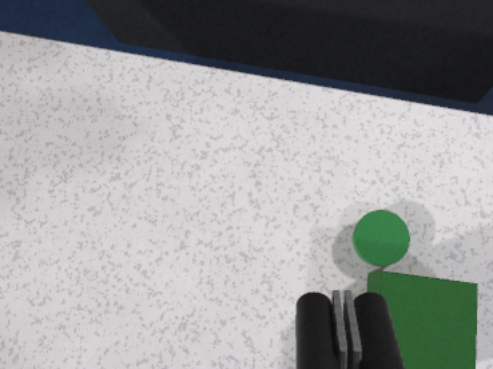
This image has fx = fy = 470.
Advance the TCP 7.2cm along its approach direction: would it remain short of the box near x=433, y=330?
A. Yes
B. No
A.
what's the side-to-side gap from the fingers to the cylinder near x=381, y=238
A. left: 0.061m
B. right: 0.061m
B.
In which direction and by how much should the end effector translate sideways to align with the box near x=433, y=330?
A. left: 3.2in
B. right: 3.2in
B.
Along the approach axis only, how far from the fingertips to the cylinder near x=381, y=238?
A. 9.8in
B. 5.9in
A.
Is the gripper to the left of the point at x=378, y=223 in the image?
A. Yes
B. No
A.
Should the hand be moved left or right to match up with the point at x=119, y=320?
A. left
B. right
A.
